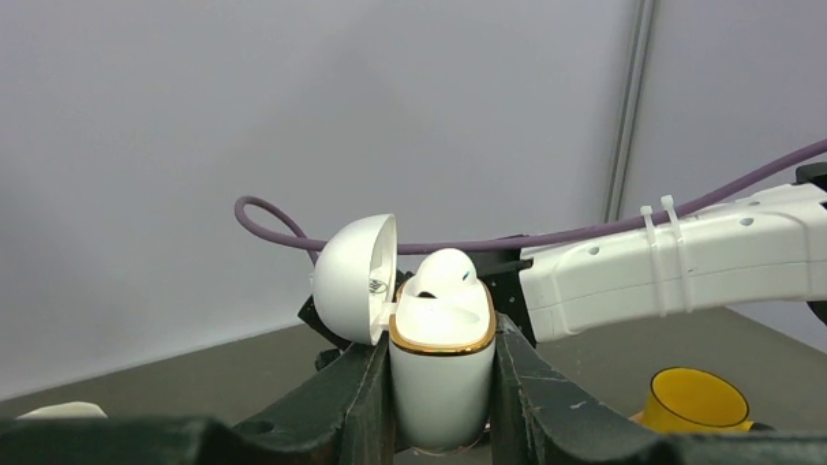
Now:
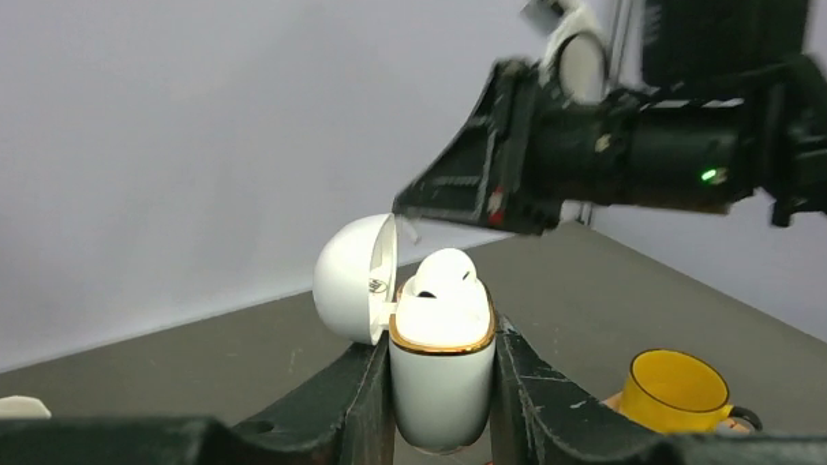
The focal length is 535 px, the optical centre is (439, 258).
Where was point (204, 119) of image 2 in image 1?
[242, 151]
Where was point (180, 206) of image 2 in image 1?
[219, 232]
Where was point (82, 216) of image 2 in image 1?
[129, 241]
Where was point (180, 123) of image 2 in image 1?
[221, 155]
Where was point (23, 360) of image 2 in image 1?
[71, 377]
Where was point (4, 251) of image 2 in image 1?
[59, 274]
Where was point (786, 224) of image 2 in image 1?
moved
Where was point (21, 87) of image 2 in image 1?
[82, 124]
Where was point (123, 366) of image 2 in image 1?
[163, 383]
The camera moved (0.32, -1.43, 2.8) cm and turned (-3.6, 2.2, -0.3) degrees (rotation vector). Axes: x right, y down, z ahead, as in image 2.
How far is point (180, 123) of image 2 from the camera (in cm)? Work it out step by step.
In image 1: (221, 155)
Lens distortion: small
Without the rotation = (221, 155) rotated by (3.6, -2.2, 0.3) degrees = (194, 116)
Shift in x = 194 - 180 = 14 px
Pixels from centre = 194 - 439 = -245 px
Depth = (focal length * move right - pixels from centre * move ahead) / shift = (535 * 0.32 - (-245) * 2.8) / 14 = (171.2 - (-686)) / 14 = 857.2 / 14 = 61.2 cm
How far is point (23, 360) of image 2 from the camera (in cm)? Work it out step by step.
In image 1: (71, 377)
Lens distortion: small
Without the rotation = (71, 377) rotated by (3.6, -2.2, 0.3) degrees = (44, 343)
Shift in x = 44 - 23 = 21 px
Pixels from centre = 44 - 439 = -395 px
Depth = (focal length * move right - pixels from centre * move ahead) / shift = (535 * 0.32 - (-395) * 2.8) / 21 = (171.2 - (-1106)) / 21 = 1277.2 / 21 = 60.8 cm
